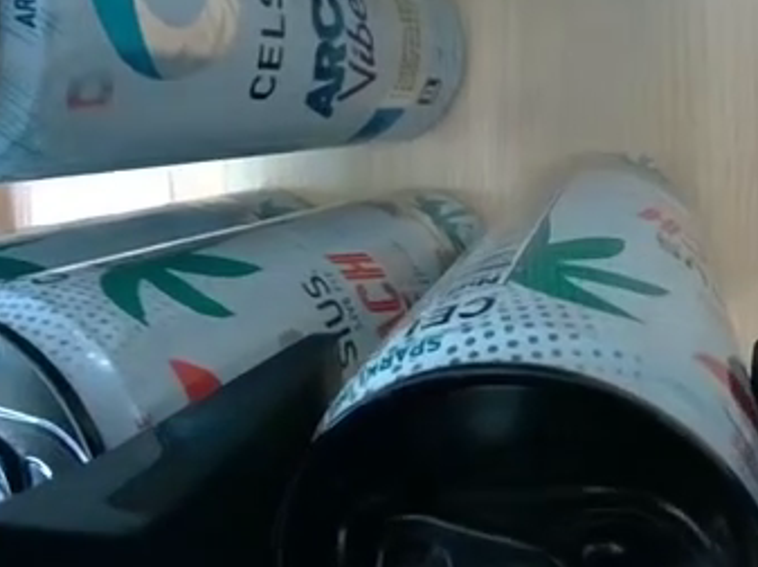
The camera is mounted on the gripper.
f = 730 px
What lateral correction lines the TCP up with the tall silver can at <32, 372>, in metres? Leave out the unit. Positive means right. -0.073
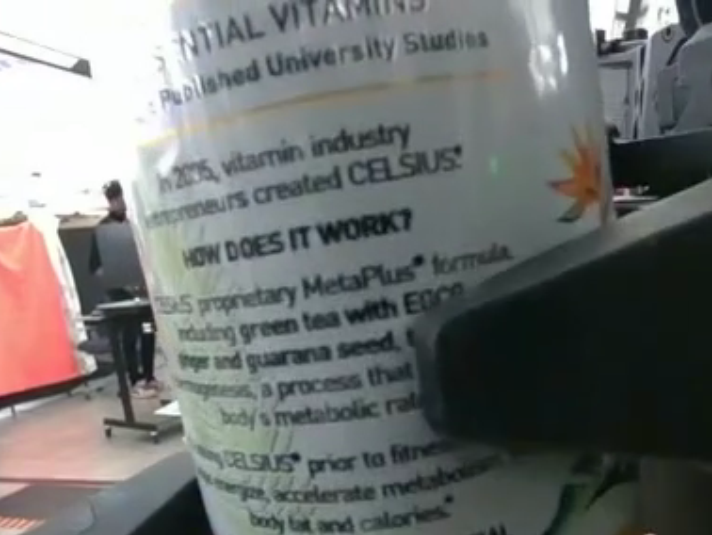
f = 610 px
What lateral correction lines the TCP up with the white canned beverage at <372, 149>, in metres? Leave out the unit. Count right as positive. -0.012
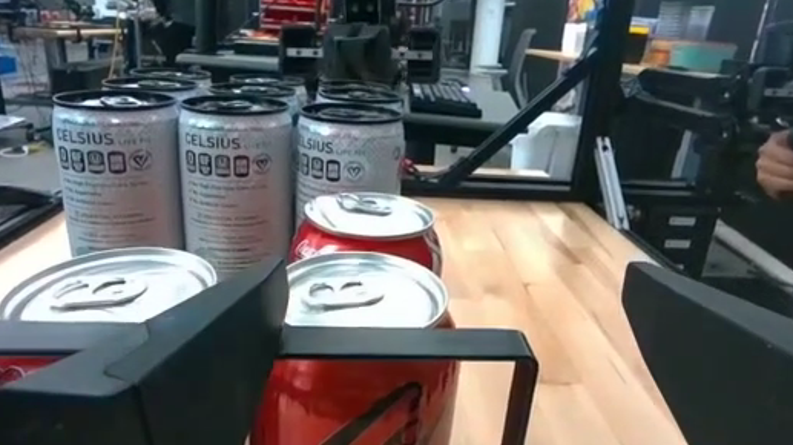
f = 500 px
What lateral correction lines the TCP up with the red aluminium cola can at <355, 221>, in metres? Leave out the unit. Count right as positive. -0.033
